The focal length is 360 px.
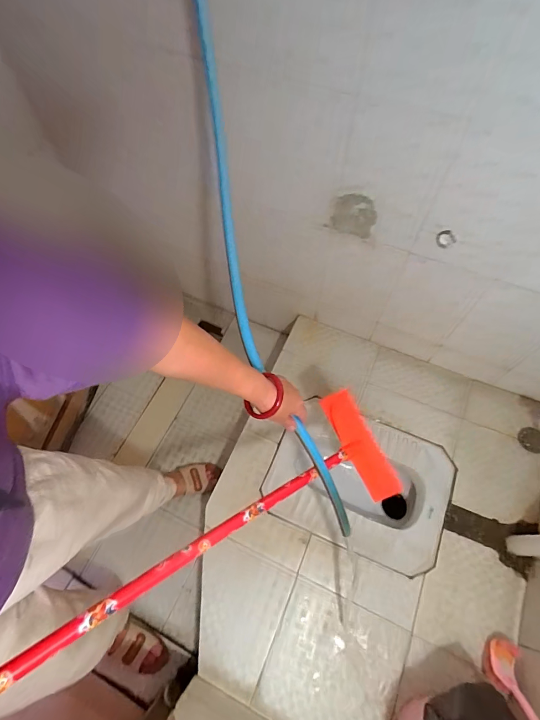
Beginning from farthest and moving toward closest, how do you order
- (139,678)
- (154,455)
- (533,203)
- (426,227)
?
(154,455) → (139,678) → (426,227) → (533,203)

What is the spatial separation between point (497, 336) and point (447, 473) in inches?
15.82

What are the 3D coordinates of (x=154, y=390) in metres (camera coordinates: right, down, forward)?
(-0.439, 0.120, 1.339)

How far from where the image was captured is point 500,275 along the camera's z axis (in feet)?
2.744

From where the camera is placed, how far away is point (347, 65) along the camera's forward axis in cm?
63.1

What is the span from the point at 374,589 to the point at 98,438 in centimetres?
99.8

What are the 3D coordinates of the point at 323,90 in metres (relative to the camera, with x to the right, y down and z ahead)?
(0.094, -0.478, 0.672)

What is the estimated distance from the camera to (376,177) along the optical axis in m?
0.789

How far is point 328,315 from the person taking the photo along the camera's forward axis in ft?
3.934

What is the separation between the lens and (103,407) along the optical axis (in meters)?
1.289

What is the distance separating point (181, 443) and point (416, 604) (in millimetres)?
826

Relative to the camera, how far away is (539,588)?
0.869 m

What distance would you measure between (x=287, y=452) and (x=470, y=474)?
524mm

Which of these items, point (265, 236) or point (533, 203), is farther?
point (265, 236)

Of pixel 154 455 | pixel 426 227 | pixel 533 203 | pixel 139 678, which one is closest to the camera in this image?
pixel 533 203

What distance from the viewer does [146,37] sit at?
2.505 ft

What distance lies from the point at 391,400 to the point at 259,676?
0.805 meters

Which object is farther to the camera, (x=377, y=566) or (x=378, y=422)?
(x=378, y=422)

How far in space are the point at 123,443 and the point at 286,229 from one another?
912 millimetres

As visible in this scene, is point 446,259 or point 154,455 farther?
point 154,455

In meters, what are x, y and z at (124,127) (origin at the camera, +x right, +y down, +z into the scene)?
(-0.398, -0.630, 1.001)

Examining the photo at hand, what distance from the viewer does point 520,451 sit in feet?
3.460

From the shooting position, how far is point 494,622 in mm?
868
